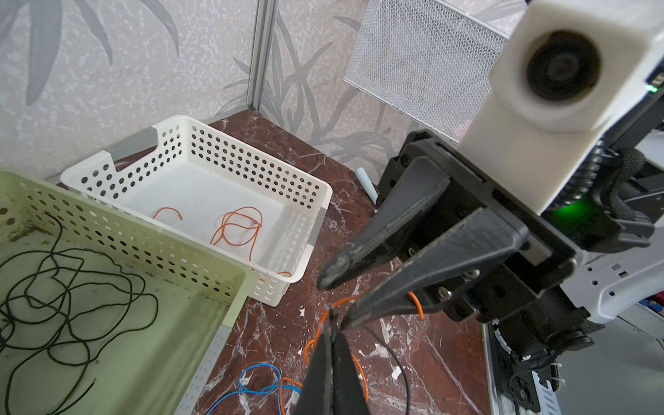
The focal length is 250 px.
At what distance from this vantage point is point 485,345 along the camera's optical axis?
1.427ft

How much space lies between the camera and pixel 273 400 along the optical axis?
0.279 m

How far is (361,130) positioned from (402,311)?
0.624 meters

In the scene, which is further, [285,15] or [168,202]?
[285,15]

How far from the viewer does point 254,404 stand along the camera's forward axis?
27.1 centimetres

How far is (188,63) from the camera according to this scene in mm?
511

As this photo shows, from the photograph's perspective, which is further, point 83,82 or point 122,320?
point 83,82

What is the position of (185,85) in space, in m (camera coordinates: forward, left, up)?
(0.529, 0.316, 0.247)

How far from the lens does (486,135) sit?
0.118 metres

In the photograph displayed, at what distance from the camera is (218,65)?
58.6 cm

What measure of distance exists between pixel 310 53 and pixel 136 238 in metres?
0.570

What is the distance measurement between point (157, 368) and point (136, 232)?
0.140m

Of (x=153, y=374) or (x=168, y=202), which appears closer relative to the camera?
(x=153, y=374)

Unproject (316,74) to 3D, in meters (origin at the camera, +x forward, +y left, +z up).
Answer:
(0.665, 0.043, 0.337)

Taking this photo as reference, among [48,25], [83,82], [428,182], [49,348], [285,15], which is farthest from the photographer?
[285,15]

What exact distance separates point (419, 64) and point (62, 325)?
0.689m

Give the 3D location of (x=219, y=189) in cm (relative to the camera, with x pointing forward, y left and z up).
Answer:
(45.6, 20.9, 3.2)

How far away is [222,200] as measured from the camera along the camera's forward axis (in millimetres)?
441

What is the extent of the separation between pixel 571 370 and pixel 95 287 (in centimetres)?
78.7

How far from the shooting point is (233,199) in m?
0.452

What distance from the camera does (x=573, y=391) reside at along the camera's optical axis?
1.438ft

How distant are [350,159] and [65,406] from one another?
0.679 m

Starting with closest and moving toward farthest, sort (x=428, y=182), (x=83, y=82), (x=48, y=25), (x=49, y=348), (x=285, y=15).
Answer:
(x=428, y=182) < (x=49, y=348) < (x=48, y=25) < (x=83, y=82) < (x=285, y=15)
